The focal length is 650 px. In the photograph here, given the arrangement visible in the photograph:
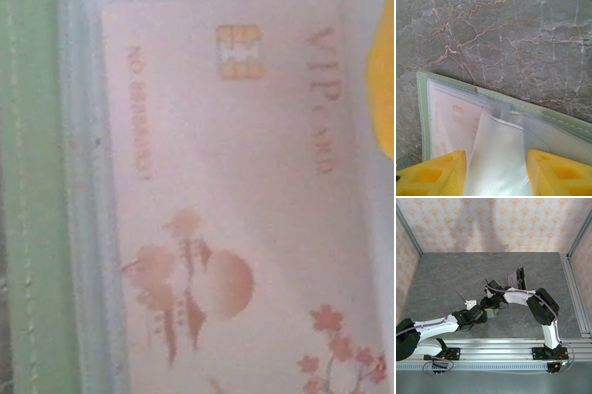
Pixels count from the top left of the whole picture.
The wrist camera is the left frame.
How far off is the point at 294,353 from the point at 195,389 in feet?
0.066

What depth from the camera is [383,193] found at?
130mm

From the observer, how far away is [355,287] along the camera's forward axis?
0.128 m

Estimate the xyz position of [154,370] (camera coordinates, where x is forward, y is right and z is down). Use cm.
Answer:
(12.1, -0.8, 3.2)

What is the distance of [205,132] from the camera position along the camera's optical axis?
0.419ft

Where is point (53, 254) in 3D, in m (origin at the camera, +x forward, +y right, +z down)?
(0.125, -0.027, 0.011)

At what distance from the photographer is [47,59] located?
12.7cm

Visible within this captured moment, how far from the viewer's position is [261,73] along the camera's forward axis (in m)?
0.131

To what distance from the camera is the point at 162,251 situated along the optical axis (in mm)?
124

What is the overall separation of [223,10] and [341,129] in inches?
1.35

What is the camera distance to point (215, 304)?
0.407 feet

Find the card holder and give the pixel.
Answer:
(38, 292)

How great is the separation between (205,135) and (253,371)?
4.6cm

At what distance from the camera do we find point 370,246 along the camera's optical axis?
12.9cm

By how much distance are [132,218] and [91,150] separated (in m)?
0.015
